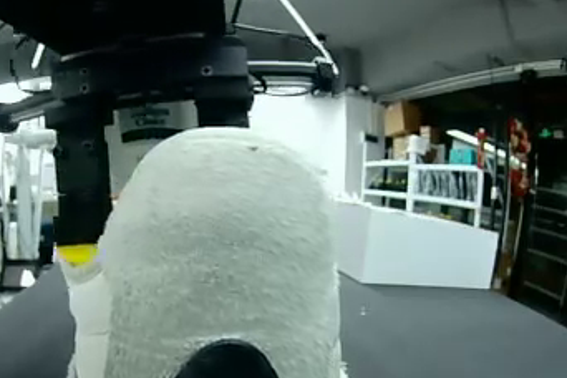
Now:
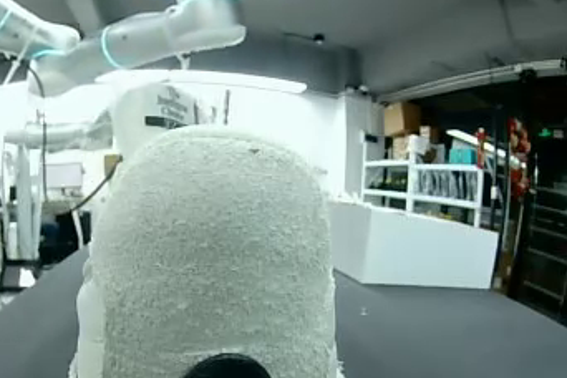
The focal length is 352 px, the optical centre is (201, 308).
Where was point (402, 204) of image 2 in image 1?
[402, 204]
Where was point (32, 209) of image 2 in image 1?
[32, 209]
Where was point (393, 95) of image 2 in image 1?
[394, 95]
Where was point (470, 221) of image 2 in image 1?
[470, 221]
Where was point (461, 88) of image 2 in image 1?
[462, 88]
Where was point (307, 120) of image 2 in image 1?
[308, 120]
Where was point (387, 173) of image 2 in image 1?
[387, 173]
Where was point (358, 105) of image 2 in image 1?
[359, 105]
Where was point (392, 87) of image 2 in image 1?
[393, 87]
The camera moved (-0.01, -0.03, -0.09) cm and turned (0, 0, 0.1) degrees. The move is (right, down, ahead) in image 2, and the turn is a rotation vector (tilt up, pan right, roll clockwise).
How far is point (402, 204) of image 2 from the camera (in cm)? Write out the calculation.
Same point in image 1: (402, 204)
Lens distortion: too large to triangulate
Depth by eye ≈ 394.2 cm
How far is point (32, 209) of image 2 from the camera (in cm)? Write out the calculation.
Same point in image 1: (32, 209)
Lens distortion: too large to triangulate
Depth by eye ≈ 188.8 cm
